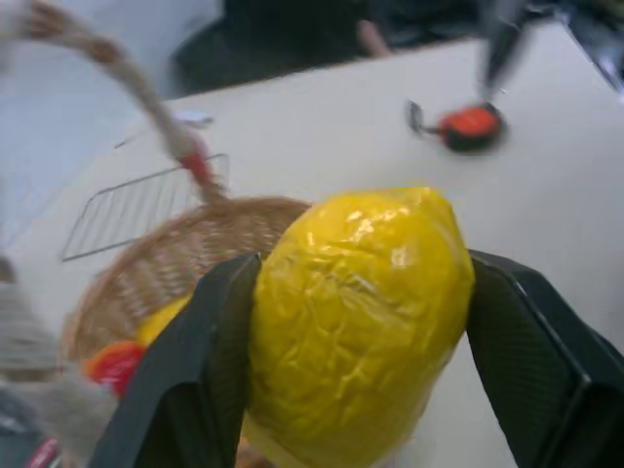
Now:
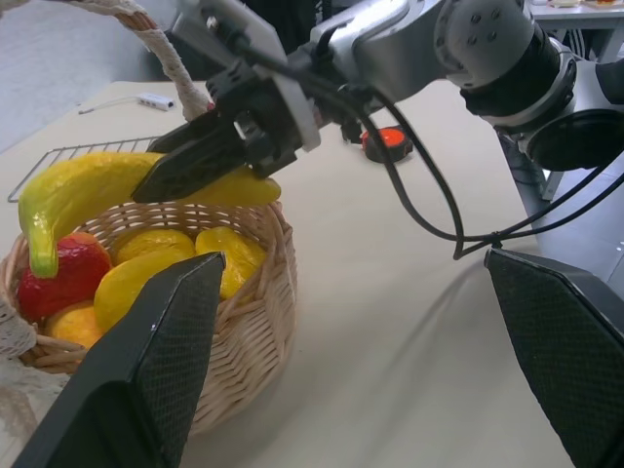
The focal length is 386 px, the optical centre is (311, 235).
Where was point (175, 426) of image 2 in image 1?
on the gripper
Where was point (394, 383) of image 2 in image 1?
out of view
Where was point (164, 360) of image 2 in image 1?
on the gripper
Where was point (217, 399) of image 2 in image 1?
out of view
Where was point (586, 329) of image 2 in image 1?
on the gripper
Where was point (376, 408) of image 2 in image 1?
out of view
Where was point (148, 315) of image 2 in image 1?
on the gripper
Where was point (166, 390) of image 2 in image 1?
on the gripper
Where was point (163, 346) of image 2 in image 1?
on the gripper
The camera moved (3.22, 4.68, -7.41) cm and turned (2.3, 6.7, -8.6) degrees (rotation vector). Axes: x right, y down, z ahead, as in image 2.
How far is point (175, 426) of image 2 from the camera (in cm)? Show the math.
In image 1: it moves with the camera, so can't triangulate
Depth: about 6.7 cm
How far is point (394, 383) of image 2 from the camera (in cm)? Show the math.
In image 1: out of view, so can't triangulate
Depth: about 28.6 cm
